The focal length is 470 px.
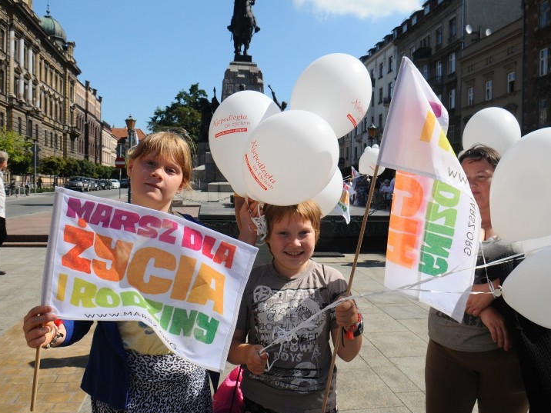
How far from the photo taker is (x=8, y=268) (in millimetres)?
8389

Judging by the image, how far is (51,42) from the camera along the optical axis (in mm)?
64753

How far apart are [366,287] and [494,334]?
5312 millimetres

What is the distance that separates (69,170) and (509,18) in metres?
50.4

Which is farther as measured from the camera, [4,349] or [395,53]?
[395,53]

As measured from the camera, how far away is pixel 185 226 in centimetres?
173

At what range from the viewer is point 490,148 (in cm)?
223

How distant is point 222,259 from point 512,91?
3311 centimetres

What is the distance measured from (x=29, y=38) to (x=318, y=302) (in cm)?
6525

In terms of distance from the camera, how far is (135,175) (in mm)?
1868

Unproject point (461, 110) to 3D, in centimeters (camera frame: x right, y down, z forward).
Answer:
(1462, -757, 3638)

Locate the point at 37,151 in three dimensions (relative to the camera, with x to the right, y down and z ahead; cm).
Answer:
(-1724, -402, 3464)

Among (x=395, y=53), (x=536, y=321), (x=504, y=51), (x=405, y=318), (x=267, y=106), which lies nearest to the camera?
(x=536, y=321)

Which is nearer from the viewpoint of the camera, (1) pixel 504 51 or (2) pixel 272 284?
(2) pixel 272 284

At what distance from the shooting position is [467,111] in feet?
117

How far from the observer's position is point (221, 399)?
2.02 metres

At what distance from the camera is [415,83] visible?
6.10 feet

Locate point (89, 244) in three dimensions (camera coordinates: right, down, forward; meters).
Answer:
(-0.65, 0.13, 1.68)

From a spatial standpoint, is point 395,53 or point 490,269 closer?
point 490,269

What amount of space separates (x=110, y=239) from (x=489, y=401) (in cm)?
168

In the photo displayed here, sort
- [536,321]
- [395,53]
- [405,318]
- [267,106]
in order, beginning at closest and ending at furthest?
[536,321] → [267,106] → [405,318] → [395,53]

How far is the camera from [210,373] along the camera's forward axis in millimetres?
2137

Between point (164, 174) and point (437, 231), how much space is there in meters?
1.13
